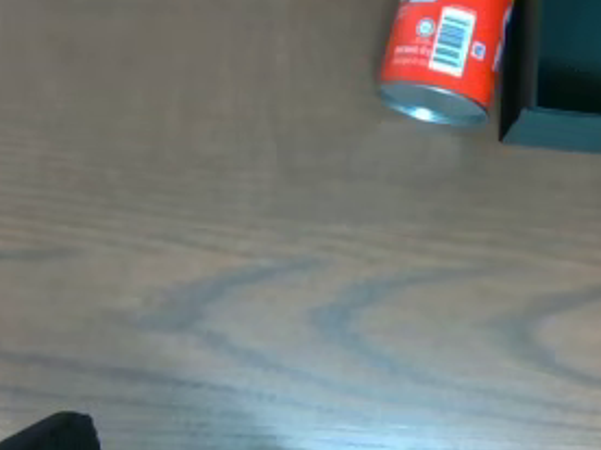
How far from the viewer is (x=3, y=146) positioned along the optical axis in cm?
47.5

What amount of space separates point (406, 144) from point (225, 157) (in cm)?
11.3

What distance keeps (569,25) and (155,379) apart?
1.120ft

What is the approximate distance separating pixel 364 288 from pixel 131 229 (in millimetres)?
148

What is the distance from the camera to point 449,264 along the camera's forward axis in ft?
1.418

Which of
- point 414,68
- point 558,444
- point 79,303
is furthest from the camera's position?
point 79,303

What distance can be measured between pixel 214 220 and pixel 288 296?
2.60 inches

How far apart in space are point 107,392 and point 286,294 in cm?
12.0

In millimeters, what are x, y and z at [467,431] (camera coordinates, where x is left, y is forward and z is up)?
(-101, 421, -125)

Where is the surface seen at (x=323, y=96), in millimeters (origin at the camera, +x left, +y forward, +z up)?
(-16, 452, 82)

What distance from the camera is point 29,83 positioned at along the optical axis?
477 mm

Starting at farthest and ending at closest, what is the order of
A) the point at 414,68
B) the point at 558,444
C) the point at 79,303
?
1. the point at 79,303
2. the point at 558,444
3. the point at 414,68

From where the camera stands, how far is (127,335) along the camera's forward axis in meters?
0.453

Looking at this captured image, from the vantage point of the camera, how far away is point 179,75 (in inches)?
18.32

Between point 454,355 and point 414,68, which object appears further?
point 454,355

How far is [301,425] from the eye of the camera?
1.426ft

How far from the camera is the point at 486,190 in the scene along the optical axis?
0.433m

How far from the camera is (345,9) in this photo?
0.456 metres

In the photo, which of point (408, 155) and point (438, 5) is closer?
point (438, 5)

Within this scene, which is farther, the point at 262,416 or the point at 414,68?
the point at 262,416

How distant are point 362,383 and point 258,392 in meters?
0.063

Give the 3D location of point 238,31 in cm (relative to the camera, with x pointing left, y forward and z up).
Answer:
(3.8, 46.3, 12.4)

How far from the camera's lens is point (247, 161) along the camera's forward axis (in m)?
0.454
